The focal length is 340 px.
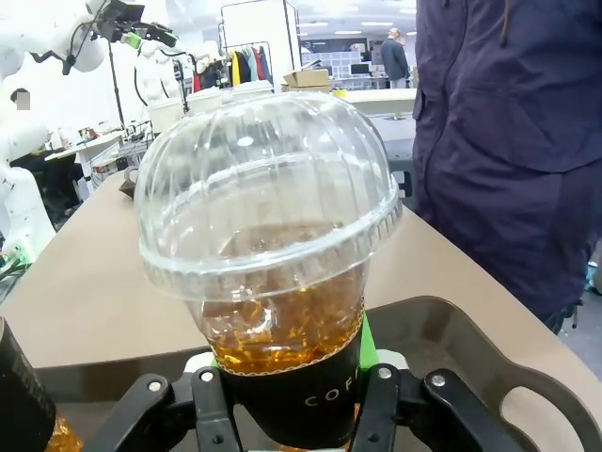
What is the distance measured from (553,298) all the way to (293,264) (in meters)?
0.468

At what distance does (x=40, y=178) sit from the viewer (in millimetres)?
2451

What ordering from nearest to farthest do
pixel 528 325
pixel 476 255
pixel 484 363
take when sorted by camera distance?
1. pixel 484 363
2. pixel 528 325
3. pixel 476 255

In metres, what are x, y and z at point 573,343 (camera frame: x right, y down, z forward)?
(1.198, 0.476, 1.103)

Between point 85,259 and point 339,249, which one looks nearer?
point 339,249

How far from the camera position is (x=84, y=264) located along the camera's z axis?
412 mm

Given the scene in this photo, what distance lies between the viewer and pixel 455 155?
399mm

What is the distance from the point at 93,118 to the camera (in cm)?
215.7

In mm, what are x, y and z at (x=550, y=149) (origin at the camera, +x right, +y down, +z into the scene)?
(285, -98, 307)

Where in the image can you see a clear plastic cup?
(268, 254)

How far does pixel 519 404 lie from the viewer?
0.168 m

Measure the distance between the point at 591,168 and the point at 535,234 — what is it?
11.2 cm

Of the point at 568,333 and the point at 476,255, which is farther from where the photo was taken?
the point at 568,333

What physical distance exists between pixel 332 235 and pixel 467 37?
40.9cm

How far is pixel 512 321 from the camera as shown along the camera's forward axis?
244 mm

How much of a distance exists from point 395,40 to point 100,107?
5.011m

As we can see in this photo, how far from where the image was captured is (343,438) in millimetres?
118

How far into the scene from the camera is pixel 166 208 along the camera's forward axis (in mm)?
83
